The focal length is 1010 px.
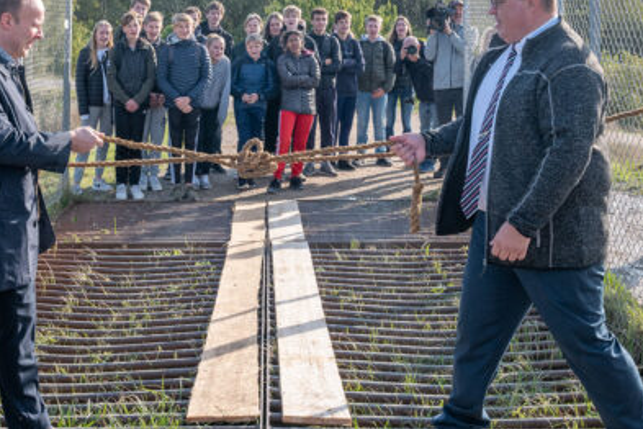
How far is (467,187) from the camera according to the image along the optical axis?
14.2 feet

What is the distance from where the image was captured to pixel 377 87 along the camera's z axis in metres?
12.7

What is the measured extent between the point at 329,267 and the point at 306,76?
375 cm

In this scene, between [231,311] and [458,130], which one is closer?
[458,130]

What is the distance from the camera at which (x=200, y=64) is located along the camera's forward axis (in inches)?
422

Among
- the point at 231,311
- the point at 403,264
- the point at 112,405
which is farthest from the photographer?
the point at 403,264

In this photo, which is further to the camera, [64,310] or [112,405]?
[64,310]

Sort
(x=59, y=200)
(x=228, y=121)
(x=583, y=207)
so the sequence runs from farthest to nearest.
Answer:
(x=228, y=121) → (x=59, y=200) → (x=583, y=207)

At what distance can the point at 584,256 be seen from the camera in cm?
393

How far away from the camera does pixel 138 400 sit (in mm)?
5103

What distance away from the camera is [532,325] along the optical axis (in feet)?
20.9

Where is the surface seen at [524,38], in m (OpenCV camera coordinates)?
(0.79, -0.69, 4.04)

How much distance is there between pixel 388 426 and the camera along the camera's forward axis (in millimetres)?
4919

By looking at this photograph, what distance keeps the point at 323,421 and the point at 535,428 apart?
3.39ft

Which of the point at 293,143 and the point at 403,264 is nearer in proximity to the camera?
the point at 403,264

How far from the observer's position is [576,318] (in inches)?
156

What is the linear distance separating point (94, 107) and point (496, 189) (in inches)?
299

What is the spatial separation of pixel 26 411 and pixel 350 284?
3.31 metres

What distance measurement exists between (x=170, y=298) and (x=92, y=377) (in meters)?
1.56

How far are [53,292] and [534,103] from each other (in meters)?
4.26

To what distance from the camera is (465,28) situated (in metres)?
10.9

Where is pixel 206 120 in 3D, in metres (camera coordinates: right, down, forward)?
(-1.28, -1.05, 11.27)

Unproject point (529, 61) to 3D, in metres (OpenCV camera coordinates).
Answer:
(0.80, -0.59, 3.98)
